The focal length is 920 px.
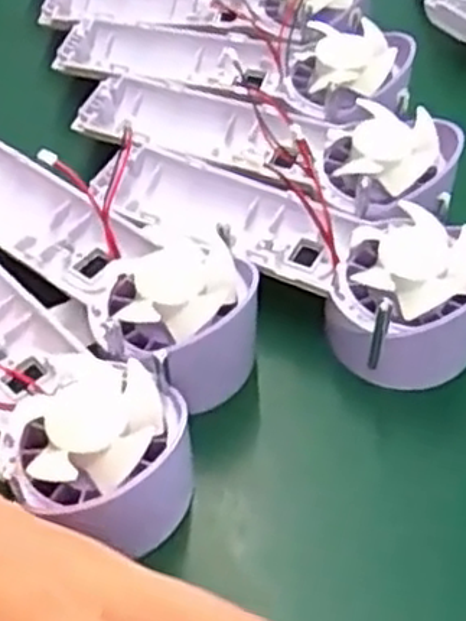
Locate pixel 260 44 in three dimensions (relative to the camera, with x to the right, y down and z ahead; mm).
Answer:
(14, -133, 453)

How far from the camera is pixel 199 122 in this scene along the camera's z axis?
1.398 feet

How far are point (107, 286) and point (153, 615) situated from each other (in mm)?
160

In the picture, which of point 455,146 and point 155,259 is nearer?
point 155,259

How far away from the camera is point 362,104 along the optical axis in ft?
1.312

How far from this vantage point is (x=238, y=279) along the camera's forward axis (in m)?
0.358

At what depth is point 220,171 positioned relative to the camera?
15.83 inches

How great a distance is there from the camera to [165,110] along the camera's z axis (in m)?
0.436

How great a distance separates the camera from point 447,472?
14.40 inches

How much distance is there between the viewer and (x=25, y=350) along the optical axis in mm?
348

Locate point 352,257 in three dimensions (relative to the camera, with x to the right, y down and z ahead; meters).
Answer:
(0.048, -0.021, 0.369)

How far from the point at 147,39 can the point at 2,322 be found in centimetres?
18.8

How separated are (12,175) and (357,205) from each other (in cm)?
15.3

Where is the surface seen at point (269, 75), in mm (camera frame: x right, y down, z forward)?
(18, -116, 448)

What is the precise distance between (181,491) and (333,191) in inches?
5.56

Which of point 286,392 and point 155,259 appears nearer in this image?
point 155,259

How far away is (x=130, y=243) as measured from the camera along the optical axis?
37.6 centimetres

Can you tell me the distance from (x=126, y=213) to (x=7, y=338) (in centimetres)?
7.2

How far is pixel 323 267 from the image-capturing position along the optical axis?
372mm

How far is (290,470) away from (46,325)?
0.113 metres
